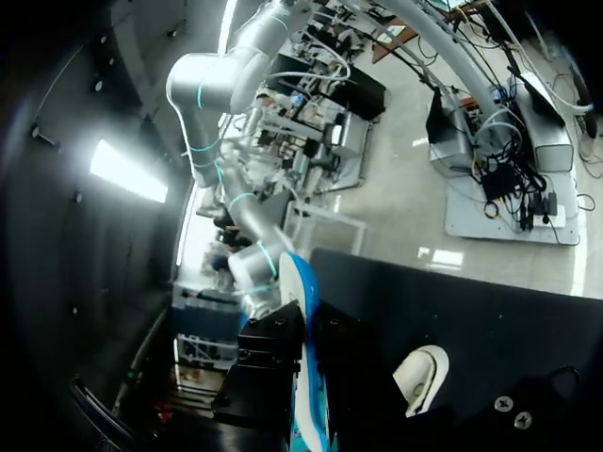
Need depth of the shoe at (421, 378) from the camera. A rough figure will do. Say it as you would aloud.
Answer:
Eight inches.
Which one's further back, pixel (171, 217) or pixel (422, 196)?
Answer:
Pixel (171, 217).
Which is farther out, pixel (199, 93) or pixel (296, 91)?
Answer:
Pixel (296, 91).
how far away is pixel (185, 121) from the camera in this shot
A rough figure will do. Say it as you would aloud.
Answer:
Thirteen inches.
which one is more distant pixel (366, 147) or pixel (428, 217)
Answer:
Pixel (366, 147).
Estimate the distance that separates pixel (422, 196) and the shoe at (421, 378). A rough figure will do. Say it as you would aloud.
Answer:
Forty-seven inches.
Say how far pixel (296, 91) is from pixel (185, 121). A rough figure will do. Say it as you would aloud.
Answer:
Seventy-eight inches.
